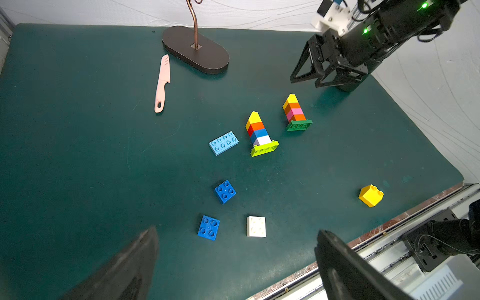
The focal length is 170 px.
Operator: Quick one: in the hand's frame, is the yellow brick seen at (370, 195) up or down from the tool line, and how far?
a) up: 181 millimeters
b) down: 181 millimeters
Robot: b
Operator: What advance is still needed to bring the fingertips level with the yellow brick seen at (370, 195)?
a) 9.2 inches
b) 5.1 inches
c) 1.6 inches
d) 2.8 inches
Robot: a
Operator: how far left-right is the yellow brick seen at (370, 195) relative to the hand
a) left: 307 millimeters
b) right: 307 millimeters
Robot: b
